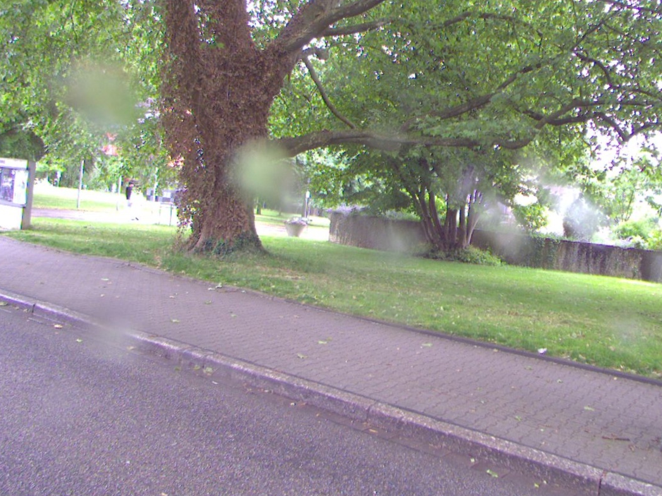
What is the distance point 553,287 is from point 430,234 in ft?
34.4

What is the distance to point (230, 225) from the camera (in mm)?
13887

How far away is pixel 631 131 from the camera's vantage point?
15310mm

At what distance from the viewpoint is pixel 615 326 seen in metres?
9.55

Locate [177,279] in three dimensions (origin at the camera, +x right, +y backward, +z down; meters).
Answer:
(-2.63, -11.49, 0.53)

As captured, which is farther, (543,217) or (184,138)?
(543,217)

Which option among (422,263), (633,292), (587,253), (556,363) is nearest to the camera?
(556,363)

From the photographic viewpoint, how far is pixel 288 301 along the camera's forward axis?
998 centimetres

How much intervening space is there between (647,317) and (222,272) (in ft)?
26.8

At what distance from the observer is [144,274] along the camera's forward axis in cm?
1190

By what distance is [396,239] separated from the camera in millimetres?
29007

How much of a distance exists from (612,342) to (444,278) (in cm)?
838

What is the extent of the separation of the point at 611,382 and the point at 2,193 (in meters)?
16.8

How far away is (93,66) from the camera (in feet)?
69.5

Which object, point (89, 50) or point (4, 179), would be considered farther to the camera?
point (89, 50)

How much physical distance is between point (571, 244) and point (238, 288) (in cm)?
1821

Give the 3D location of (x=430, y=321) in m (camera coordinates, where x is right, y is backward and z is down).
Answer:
(1.42, -8.72, 1.00)

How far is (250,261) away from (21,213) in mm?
7719

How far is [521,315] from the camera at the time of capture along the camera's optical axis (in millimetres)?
9738

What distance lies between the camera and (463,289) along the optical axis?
45.8 feet

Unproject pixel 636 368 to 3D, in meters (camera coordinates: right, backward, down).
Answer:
(3.54, -6.82, 1.35)

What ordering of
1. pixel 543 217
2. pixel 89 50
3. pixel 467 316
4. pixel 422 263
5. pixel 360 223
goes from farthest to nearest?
1. pixel 360 223
2. pixel 543 217
3. pixel 422 263
4. pixel 89 50
5. pixel 467 316

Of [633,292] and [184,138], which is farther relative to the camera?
[633,292]
